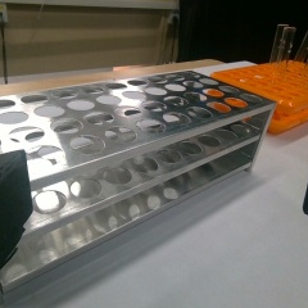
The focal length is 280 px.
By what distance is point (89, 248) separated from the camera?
17.4cm

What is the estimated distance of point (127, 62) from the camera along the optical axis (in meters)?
1.844

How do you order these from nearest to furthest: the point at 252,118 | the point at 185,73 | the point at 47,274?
the point at 47,274 < the point at 252,118 < the point at 185,73

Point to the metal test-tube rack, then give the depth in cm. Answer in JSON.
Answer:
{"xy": [109, 154], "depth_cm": 14.7}

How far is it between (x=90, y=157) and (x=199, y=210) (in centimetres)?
11.6

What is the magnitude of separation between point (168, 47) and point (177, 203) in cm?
183.8

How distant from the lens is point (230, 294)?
0.167m

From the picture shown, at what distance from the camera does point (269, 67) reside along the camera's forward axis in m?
0.468

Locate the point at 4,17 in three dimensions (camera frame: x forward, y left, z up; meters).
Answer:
(1.276, 0.713, 0.652)

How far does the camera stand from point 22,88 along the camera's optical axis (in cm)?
45.1

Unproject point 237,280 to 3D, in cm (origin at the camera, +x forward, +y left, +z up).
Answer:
(17.6, -5.2, -7.8)

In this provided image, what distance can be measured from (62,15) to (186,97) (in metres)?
1.488

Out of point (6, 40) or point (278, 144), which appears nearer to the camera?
point (278, 144)

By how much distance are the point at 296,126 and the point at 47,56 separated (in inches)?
57.34

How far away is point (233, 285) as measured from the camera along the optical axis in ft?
0.565

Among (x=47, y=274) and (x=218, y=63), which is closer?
(x=47, y=274)

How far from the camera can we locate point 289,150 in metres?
0.334

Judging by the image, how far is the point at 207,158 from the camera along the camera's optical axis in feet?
0.700
